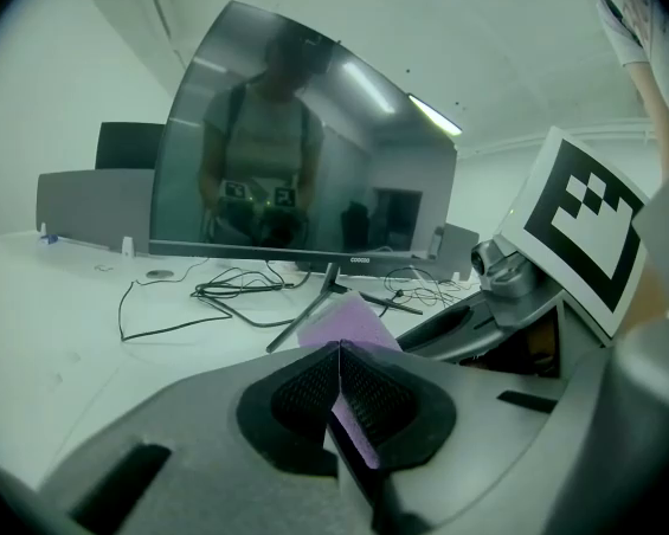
### Camera distance of the cloth near <354, 333>?
0.124 metres

### The spot at <322, 165> is how far from the camera?
0.227 metres

### Based on this photo, what's the distance between the spot at <296, 243> and the spot at <353, 121>?
0.210 metres

### what's the gap in depth from the spot at <352, 349> to the spot at <201, 141>
0.039 metres

### What is the depth value of the spot at <319, 103>?
0.190 metres

### Need the farther of the spot at <231, 180> and the spot at <296, 243> from the camera.
the spot at <296, 243>

